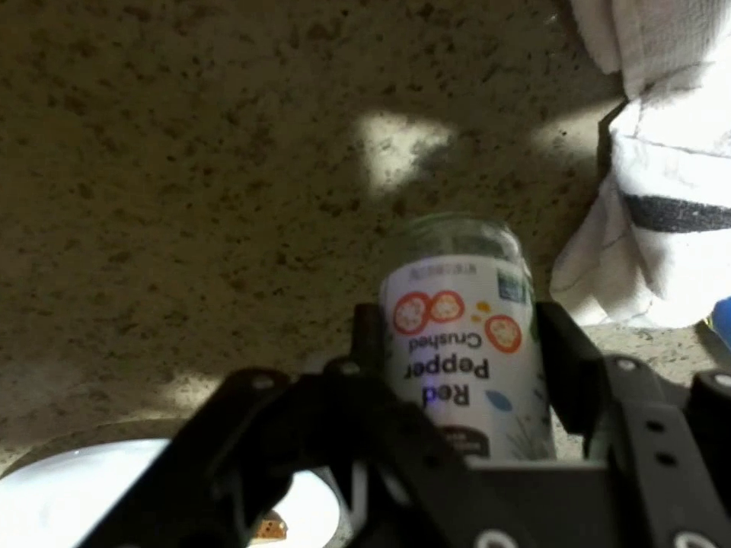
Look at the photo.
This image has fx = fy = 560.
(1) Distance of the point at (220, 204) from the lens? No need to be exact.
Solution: 22cm.
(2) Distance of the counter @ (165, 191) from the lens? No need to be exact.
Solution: 21cm.
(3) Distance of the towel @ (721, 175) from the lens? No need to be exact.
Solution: 19cm.
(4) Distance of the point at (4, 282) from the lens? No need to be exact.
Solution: 23cm.
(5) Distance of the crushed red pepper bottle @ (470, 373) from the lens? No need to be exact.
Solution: 13cm.
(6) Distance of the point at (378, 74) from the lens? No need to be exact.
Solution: 20cm.
